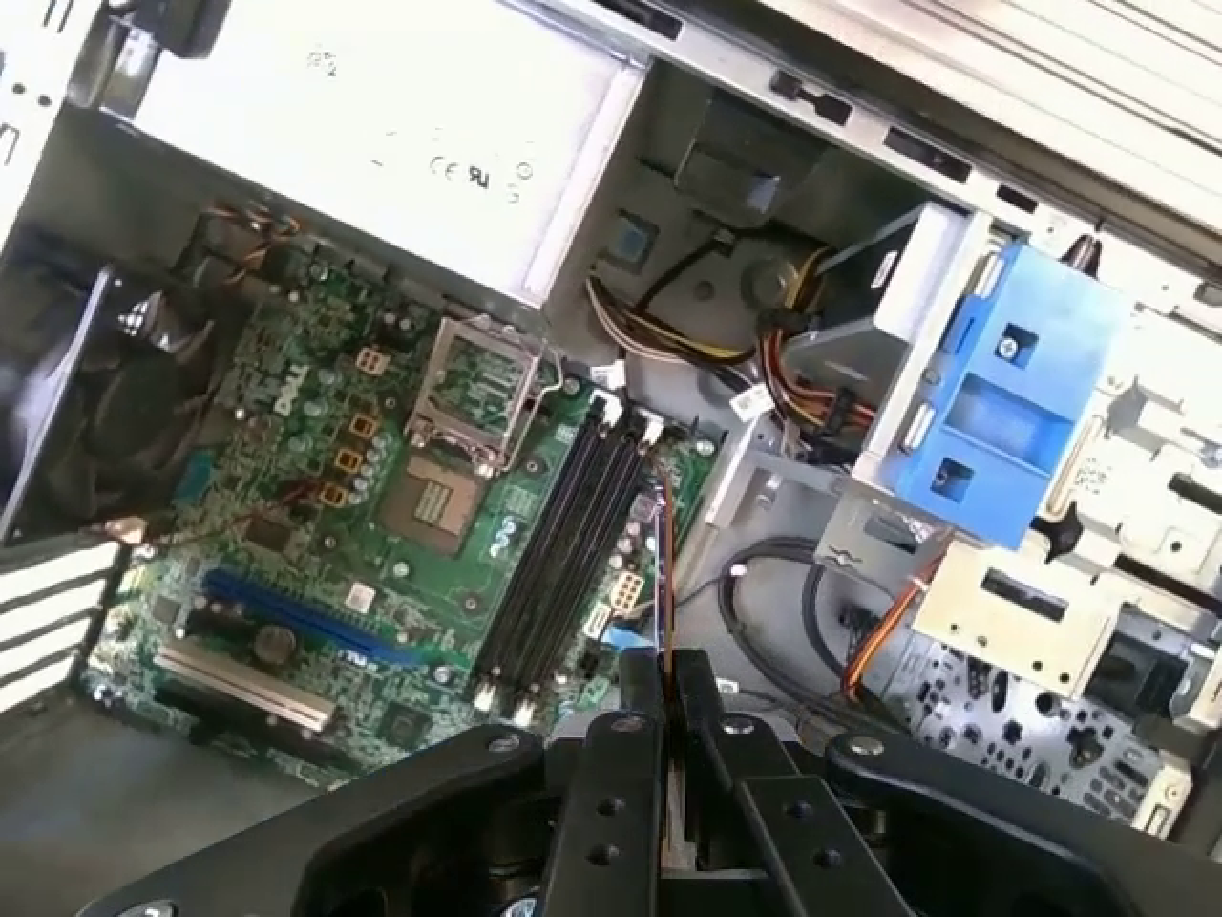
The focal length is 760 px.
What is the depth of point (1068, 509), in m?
0.233
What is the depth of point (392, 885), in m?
0.091
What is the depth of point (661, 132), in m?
0.299
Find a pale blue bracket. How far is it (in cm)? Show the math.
Position in the image: (1003, 384)
Edge pixels: (943, 520), (1065, 266)
Size in the image = √((1065 - 943)² + (520 - 266)²) = 282 px
Physical size ≈ 8.1 cm
Depth = focal length × physical size / size in the image = 760 × 8.1 / 282 = 21.8 cm
